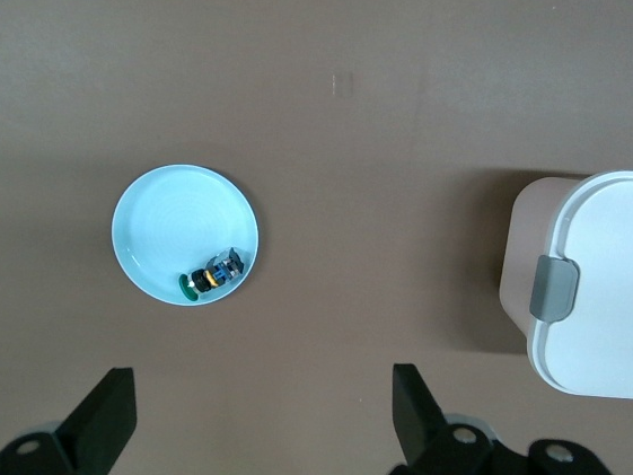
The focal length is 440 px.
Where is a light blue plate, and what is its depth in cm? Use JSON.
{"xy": [182, 214], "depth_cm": 57.0}
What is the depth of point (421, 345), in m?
0.61
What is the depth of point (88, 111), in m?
0.54
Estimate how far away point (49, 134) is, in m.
0.55
